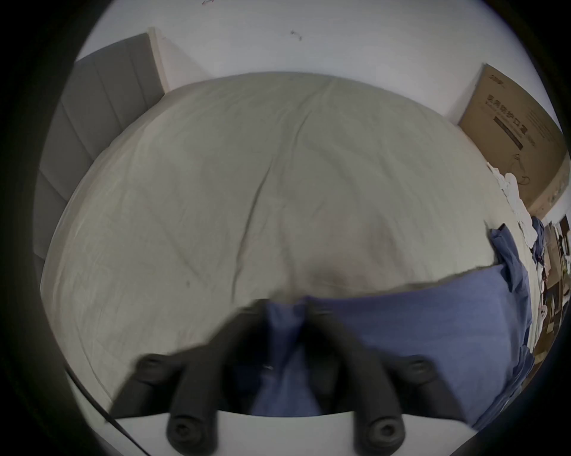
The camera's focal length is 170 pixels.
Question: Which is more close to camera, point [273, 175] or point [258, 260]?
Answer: point [258, 260]

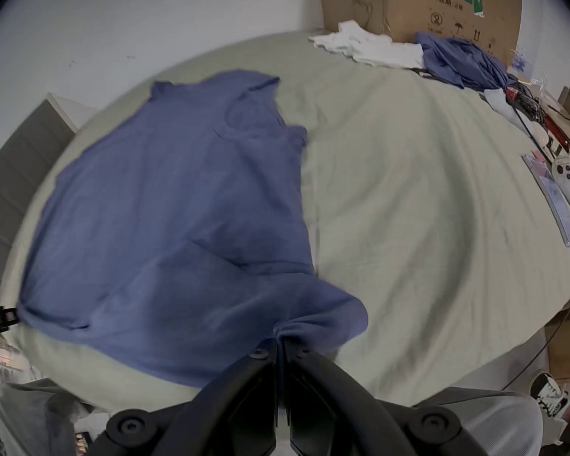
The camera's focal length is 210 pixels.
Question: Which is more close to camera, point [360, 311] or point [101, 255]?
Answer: point [360, 311]

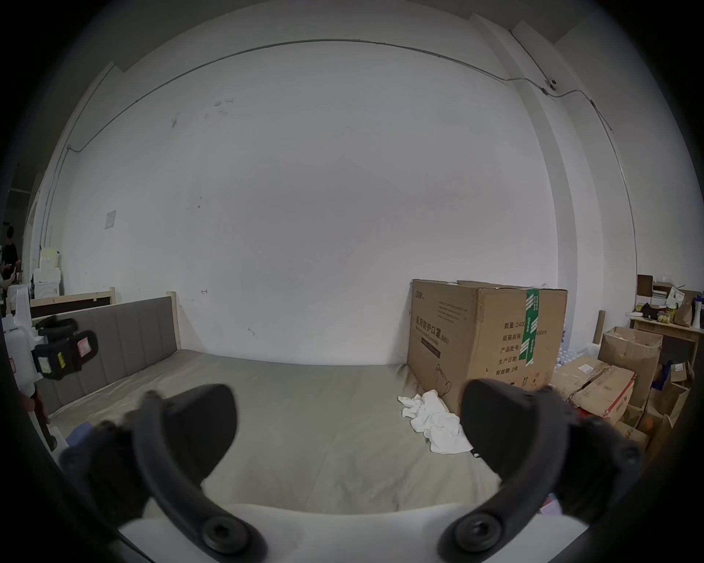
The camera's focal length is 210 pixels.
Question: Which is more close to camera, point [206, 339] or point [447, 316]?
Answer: point [447, 316]

